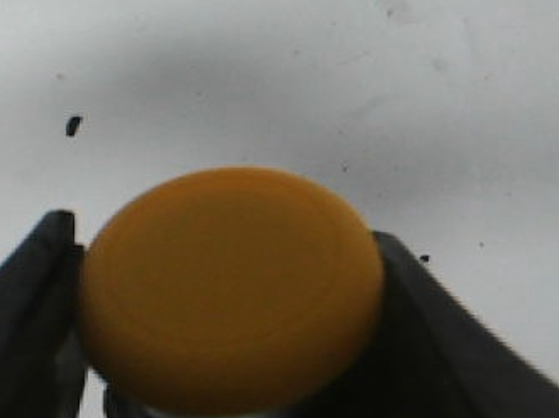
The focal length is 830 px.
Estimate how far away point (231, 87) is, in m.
0.224
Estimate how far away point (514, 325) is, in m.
0.240
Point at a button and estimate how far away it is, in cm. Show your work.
Location: (232, 281)
Edge pixels: (80, 291), (380, 291)
Span in pixels = 380 − 80 = 300 px
Physical span ≈ 3.7 cm
Distance = focal length × physical span ÷ span in pixels = 830 × 3.7 ÷ 300 = 10.2 cm
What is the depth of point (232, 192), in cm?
11.5
